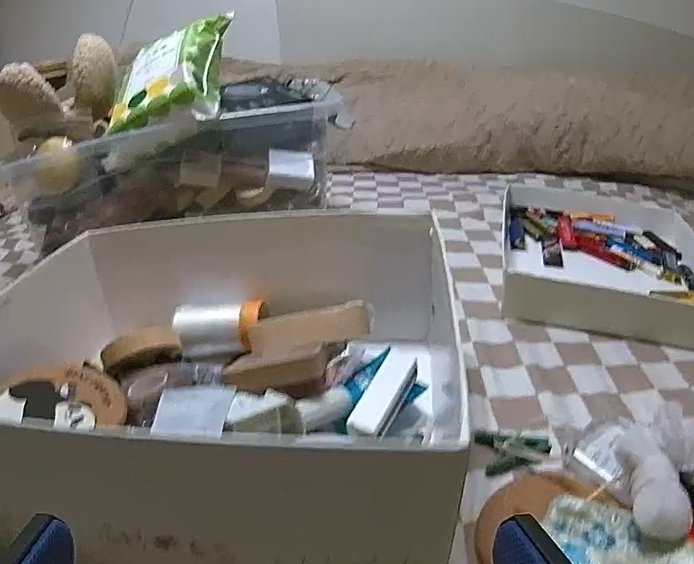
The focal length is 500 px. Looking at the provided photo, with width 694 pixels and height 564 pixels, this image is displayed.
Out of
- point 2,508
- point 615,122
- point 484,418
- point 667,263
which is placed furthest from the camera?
point 615,122

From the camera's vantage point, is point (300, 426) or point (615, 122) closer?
point (300, 426)

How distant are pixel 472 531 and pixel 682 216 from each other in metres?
0.78

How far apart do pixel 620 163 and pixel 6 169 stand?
97.3cm

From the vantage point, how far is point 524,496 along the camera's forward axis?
254mm

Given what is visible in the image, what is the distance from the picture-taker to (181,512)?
16.7cm

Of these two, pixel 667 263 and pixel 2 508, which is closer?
pixel 2 508

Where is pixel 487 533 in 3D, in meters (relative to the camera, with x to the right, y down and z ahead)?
(0.079, 0.129, 0.232)

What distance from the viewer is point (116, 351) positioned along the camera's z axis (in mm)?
337

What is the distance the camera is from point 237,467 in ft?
0.50

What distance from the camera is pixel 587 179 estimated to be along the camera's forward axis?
2.929 feet

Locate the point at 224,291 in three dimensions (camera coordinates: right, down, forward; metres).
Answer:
(-0.104, 0.007, 0.416)

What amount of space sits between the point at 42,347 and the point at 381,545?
1.033ft

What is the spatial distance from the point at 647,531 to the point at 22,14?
1.70 m

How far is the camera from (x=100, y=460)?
0.16m

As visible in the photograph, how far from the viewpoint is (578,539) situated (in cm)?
19.8

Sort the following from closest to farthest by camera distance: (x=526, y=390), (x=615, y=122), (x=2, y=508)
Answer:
(x=2, y=508) → (x=526, y=390) → (x=615, y=122)

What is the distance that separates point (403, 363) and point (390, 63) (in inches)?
36.66

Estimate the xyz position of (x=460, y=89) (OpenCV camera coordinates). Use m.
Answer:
(0.234, -0.395, 0.938)

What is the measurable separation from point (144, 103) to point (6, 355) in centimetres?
26.0

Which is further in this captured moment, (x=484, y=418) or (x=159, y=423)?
(x=484, y=418)

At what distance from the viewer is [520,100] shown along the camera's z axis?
2.889ft

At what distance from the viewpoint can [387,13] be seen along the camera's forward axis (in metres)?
1.10
